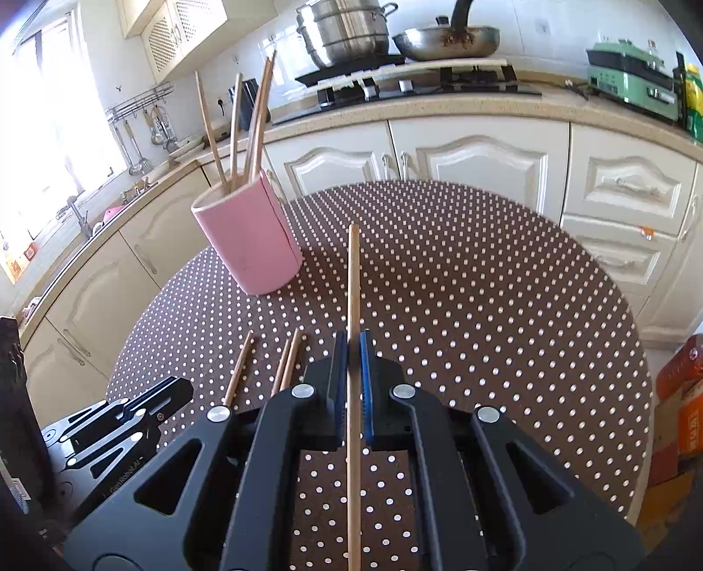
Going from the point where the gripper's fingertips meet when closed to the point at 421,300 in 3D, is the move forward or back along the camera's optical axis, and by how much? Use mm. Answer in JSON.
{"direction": "forward", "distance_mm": 86}

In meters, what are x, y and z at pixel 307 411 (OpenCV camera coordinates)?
(-0.014, 0.042, 0.072)

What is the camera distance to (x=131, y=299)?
737mm

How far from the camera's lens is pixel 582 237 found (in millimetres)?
490

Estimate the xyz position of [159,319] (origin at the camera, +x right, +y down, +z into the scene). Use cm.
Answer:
(-26.3, 6.6, 29.2)

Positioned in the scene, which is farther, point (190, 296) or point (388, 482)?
point (190, 296)

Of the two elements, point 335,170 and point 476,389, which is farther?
point 335,170

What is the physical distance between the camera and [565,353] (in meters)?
0.139

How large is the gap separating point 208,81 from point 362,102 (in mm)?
1357

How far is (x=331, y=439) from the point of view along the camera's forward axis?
0.206ft

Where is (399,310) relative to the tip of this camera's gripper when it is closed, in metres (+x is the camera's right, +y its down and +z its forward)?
(0.035, -0.005, 0.085)

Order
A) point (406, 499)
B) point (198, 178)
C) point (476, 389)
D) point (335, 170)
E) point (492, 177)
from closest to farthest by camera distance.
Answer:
point (406, 499), point (476, 389), point (492, 177), point (335, 170), point (198, 178)

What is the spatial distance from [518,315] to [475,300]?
1.48 inches

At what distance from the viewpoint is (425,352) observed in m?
0.179

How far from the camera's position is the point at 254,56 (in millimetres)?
1043

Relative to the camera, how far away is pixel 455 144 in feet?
1.699

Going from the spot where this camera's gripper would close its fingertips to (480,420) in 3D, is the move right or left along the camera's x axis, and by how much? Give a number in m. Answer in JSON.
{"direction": "right", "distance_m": 0.034}

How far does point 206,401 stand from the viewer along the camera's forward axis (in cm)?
18.6

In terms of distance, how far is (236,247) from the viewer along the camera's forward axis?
23.5 cm

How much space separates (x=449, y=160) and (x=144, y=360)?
0.667m

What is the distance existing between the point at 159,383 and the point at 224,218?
14.8cm

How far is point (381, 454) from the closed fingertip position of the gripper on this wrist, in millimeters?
74

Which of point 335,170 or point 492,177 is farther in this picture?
point 335,170

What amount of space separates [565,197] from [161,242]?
4.164 feet

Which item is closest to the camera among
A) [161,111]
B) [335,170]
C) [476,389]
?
[476,389]

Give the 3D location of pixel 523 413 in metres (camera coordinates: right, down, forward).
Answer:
(0.102, 0.087, 0.124)

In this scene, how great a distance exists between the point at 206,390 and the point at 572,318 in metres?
0.307
